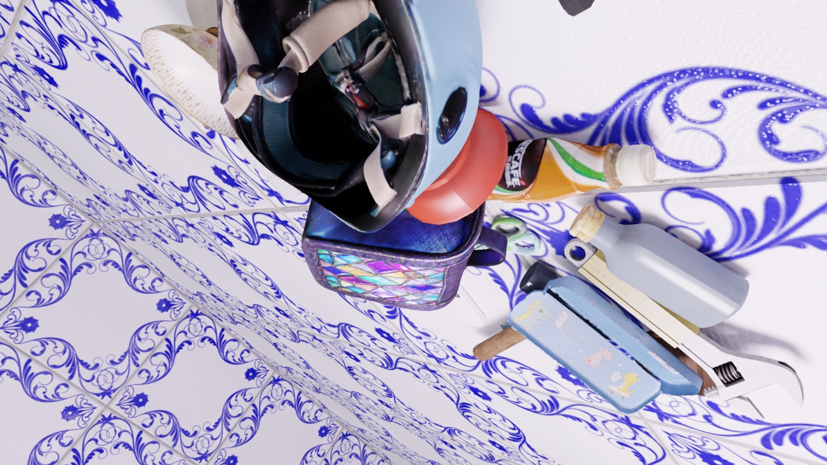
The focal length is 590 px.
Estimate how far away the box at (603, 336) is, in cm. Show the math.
Opposite edges: (549, 281), (695, 395)
Physical span ≈ 21.8 cm
Apparent span = √((695 − 549)² + (395 − 281)²) = 185 px
Distance = focal length × physical span ÷ apparent span = 590 × 21.8 ÷ 185 = 69.5 cm
